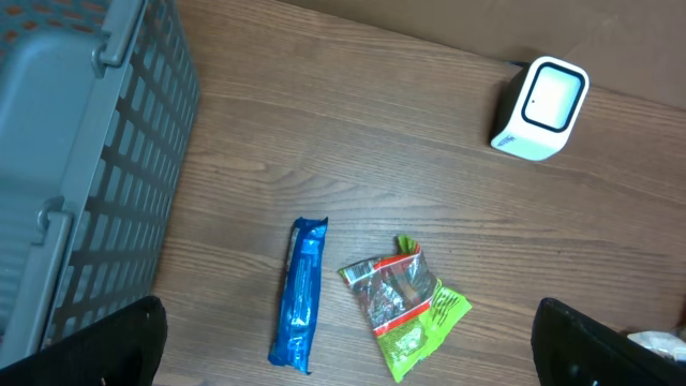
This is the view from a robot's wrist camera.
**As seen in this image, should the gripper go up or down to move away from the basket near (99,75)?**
down

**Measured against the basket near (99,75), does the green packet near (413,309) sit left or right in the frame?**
right

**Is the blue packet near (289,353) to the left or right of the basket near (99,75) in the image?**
right

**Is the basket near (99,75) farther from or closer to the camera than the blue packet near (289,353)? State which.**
closer

